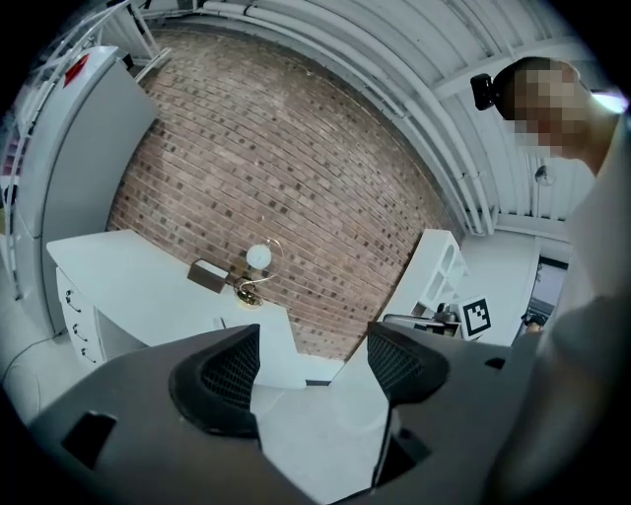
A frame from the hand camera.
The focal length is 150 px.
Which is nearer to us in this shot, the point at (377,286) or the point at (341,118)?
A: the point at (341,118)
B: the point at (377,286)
A: the point at (341,118)
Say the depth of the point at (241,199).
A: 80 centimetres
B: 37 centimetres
A: 80 centimetres
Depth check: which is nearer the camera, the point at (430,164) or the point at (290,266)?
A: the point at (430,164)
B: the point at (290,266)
B: the point at (290,266)
